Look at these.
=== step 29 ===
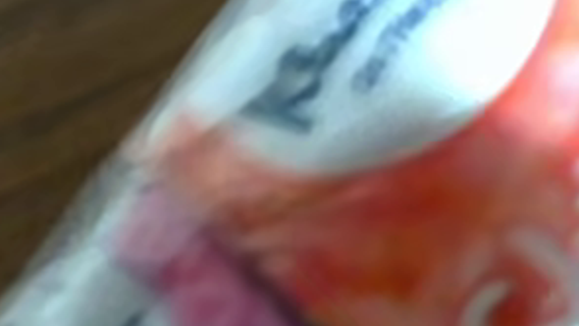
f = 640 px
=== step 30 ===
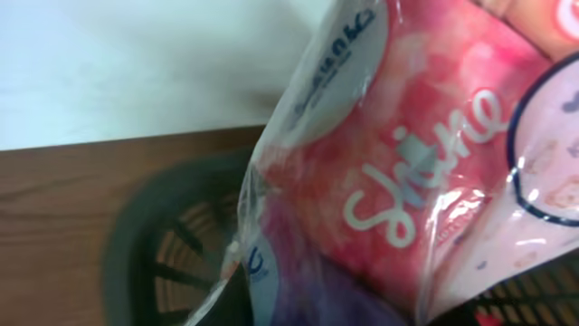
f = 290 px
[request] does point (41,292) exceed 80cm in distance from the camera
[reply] nope
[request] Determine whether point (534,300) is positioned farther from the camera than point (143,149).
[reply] nope
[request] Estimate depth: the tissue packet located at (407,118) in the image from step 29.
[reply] By my estimate, the tissue packet located at (407,118) in the image from step 29 is 11.6cm from the camera.
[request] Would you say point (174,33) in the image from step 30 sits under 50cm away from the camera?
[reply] yep
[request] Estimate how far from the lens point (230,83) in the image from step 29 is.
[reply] Measured from the camera, point (230,83) in the image from step 29 is 11.6cm away.
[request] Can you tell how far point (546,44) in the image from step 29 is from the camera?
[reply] Along the camera's viewing axis, point (546,44) in the image from step 29 is 11.6cm out.
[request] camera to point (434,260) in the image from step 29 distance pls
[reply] Point (434,260) in the image from step 29 appears at a camera distance of 12.0cm.
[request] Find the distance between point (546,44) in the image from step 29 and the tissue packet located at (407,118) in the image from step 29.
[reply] The distance of point (546,44) in the image from step 29 from the tissue packet located at (407,118) in the image from step 29 is about 2.6cm.
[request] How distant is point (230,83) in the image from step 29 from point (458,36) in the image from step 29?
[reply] The distance separating point (458,36) in the image from step 29 and point (230,83) in the image from step 29 is roughly 4.0cm.
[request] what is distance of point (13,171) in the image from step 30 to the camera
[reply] The estimated depth of point (13,171) in the image from step 30 from the camera is 46.8cm.
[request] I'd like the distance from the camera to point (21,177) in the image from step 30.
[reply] The camera's distance to point (21,177) in the image from step 30 comes out to 46.6cm.
